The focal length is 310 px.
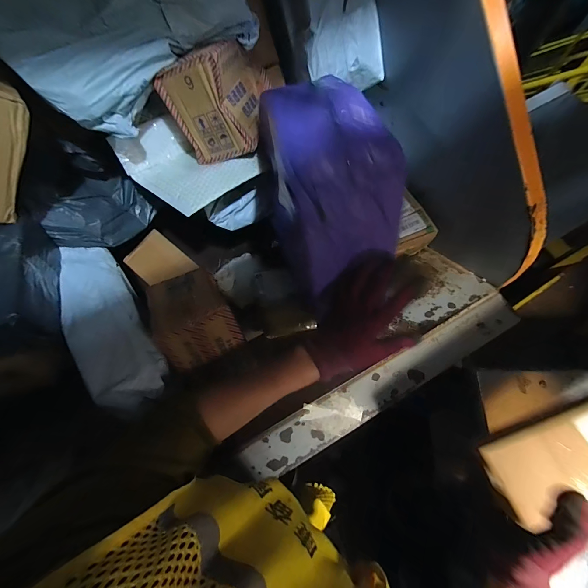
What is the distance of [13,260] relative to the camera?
390mm

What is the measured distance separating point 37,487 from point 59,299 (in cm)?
35.4

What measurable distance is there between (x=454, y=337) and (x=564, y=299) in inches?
52.41

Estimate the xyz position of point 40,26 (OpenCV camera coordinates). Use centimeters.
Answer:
(-28.4, -30.0, 34.3)

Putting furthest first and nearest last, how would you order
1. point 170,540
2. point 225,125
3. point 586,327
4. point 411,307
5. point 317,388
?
1. point 586,327
2. point 411,307
3. point 317,388
4. point 225,125
5. point 170,540

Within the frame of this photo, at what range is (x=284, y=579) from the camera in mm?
243

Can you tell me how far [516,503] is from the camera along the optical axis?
320 millimetres

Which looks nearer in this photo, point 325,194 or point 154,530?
point 154,530

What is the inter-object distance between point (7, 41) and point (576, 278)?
199.2cm

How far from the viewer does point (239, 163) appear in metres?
0.490

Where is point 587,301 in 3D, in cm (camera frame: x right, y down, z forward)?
(134.5, 3.5, 140.3)

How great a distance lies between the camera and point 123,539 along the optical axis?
0.658 feet

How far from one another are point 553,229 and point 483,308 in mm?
1067

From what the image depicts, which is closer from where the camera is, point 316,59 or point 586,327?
point 316,59

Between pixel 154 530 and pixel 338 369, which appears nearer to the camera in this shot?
pixel 154 530

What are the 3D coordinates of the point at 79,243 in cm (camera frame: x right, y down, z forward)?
(-35.6, -8.3, 50.9)

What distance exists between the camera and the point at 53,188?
47.5cm

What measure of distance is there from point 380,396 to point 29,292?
1.725ft

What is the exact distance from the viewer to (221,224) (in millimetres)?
540

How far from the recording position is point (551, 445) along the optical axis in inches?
12.51

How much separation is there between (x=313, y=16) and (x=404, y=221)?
38.5cm

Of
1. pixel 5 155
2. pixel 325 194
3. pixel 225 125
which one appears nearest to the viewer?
pixel 325 194

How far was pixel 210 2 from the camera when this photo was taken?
0.401 meters
